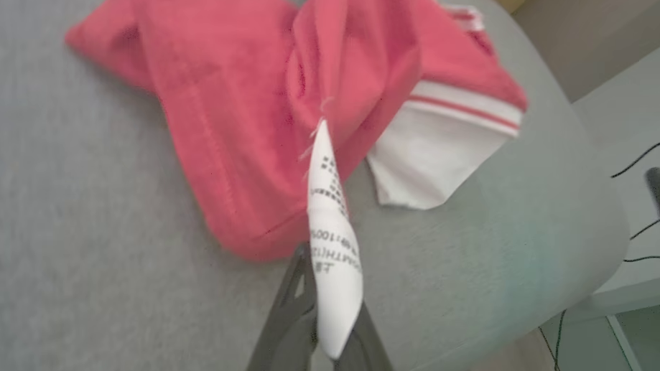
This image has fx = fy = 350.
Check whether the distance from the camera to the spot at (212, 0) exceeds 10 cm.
yes
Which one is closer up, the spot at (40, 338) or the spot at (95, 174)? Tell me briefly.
Going with the spot at (40, 338).
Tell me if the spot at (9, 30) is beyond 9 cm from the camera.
yes
